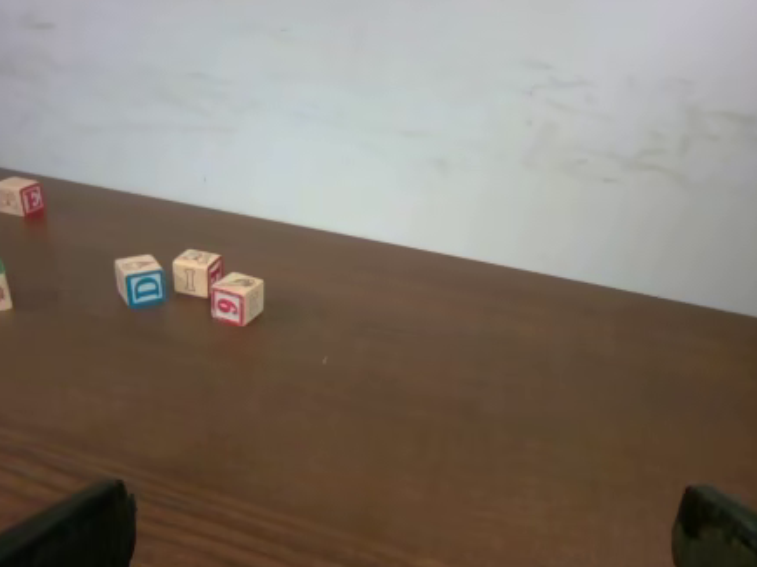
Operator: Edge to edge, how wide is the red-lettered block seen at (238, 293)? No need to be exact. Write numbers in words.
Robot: forty-three millimetres
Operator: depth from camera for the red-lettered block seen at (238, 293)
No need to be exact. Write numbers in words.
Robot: four hundred forty-five millimetres
